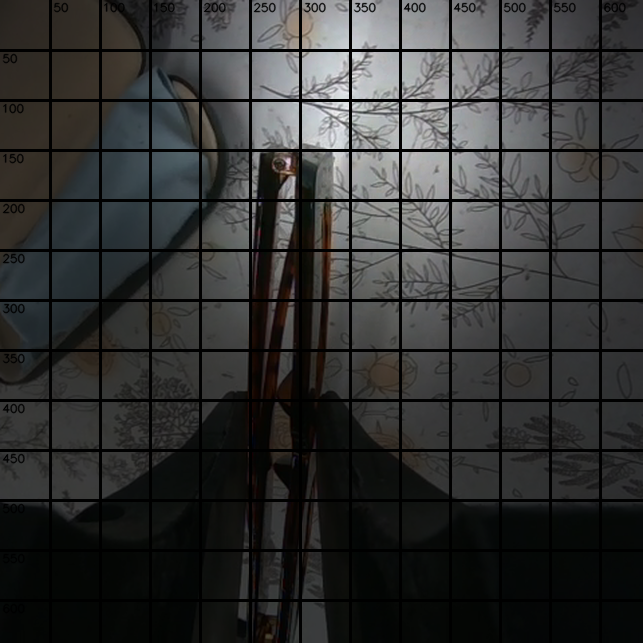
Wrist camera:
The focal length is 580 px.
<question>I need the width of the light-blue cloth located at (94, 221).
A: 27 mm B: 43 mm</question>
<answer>B</answer>
